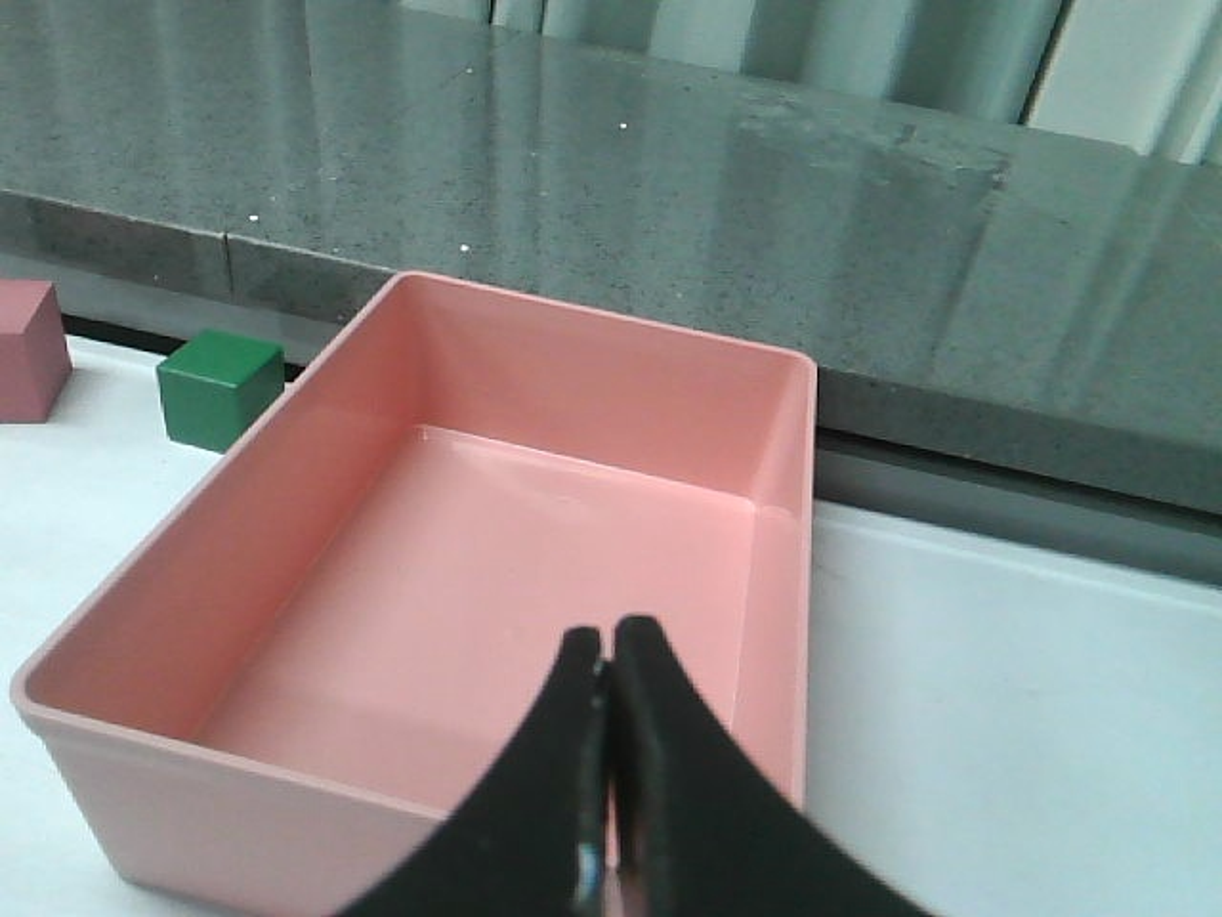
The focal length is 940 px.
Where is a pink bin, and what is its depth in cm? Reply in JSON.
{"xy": [499, 469], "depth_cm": 55.8}
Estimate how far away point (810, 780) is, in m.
0.418
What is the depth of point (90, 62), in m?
0.774
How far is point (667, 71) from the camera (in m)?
1.027
